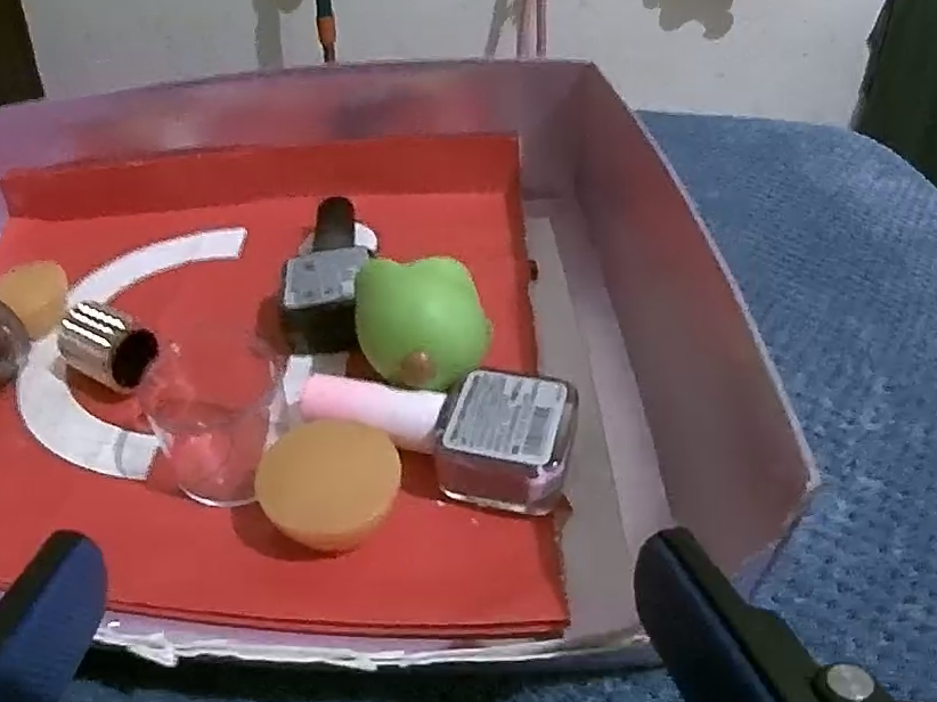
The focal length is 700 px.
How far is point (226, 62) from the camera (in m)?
1.34
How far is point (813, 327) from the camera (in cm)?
22.9
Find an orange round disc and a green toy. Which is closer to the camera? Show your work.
Orange round disc: at (331, 480), depth ≈ 17.4 cm
Green toy: at (420, 320), depth ≈ 19.4 cm
Depths: 17.4 < 19.4
Closer: orange round disc
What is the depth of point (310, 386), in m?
0.20
